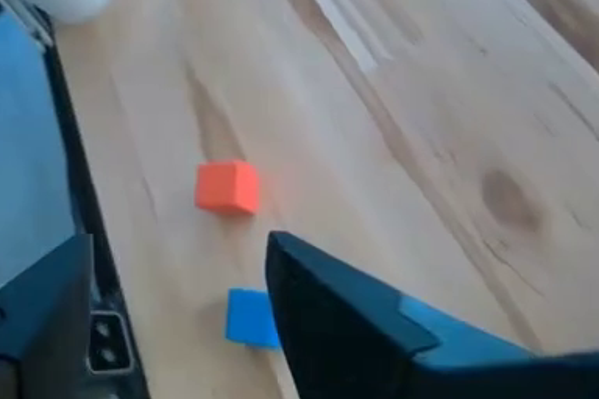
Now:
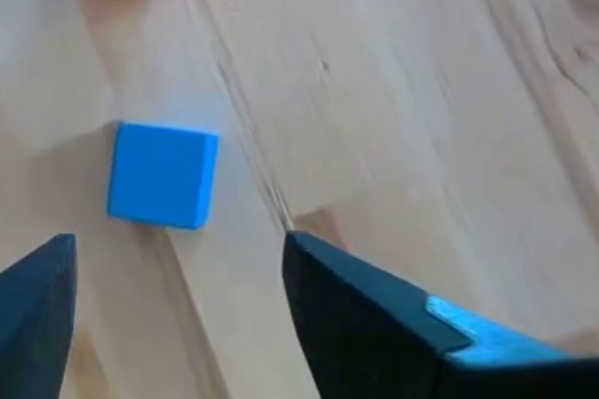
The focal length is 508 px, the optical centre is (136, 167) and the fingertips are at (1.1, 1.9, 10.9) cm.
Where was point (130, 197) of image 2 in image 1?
[239, 329]
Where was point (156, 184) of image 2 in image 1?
[250, 319]
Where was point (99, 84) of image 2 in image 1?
[229, 269]
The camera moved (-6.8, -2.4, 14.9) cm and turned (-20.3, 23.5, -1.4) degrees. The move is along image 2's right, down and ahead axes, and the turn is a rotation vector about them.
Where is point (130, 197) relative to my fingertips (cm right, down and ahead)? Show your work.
In image 1: (239, 329)
Lens distortion: small
Without the rotation = (239, 329) rotated by (20.3, -23.5, 1.4) degrees = (24, 141)
Shift in x = 24 - 130 = -106 px
Pixels from centre = 24 - 136 = -112 px
Depth = (focal length × move right - pixels from centre × move ahead) / shift = (508 × (-6.8) - (-112) × 14.9) / (-106) = (-3454.4 - (-1668.8)) / (-106) = -1785.6 / (-106) = 16.8 cm
Right of the camera = (x - centre x) × depth / focal length = (130 - 136) × 16.8 / 508 = -0.2 cm
Down from the camera = (y - centre y) × depth / focal length = (197 - 167) × 16.8 / 508 = 1.0 cm
From the fingertips = (right, down, depth) - fingertips = (-0.2, 1.0, 16.8) - (1.1, 1.9, 10.9) = (-1.3, -0.9, 5.9) cm
Between the fingers? no
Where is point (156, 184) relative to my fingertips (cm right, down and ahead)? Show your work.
In image 1: (250, 319)
Lens distortion: small
Without the rotation = (250, 319) rotated by (20.3, -23.5, 1.4) degrees = (35, 132)
Shift in x = 35 - 156 = -121 px
Pixels from centre = 35 - 136 = -101 px
Depth = (focal length × move right - pixels from centre × move ahead) / shift = (508 × (-6.8) - (-101) × 14.9) / (-121) = (-3454.4 - (-1504.9)) / (-121) = -1949.5 / (-121) = 16.1 cm
Right of the camera = (x - centre x) × depth / focal length = (156 - 136) × 16.1 / 508 = 0.6 cm
Down from the camera = (y - centre y) × depth / focal length = (184 - 167) × 16.1 / 508 = 0.5 cm
From the fingertips = (right, down, depth) - fingertips = (0.6, 0.5, 16.1) - (1.1, 1.9, 10.9) = (-0.5, -1.4, 5.2) cm
Between the fingers? no
